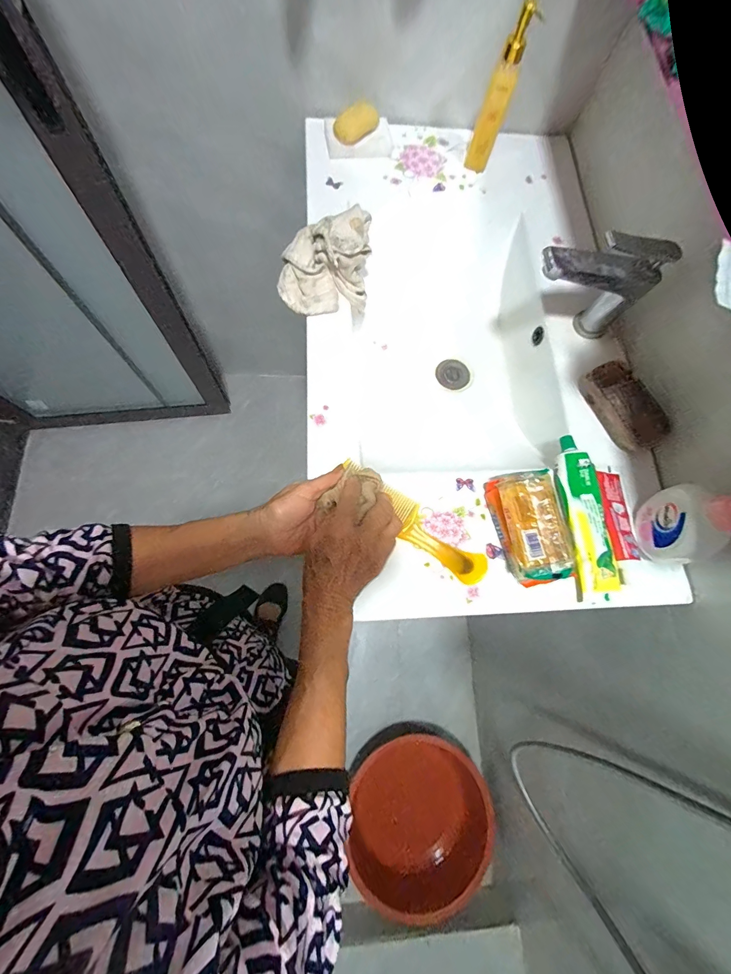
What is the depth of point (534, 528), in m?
0.401
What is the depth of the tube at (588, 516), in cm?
46.3
